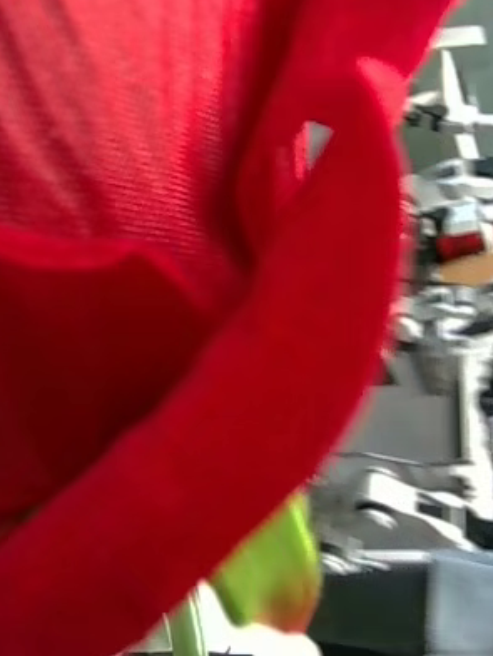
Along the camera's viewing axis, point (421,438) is 5.27 m out.
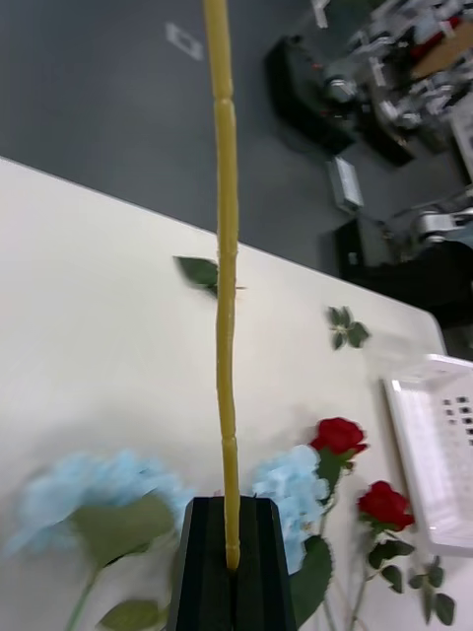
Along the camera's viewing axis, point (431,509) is 0.79 m out.
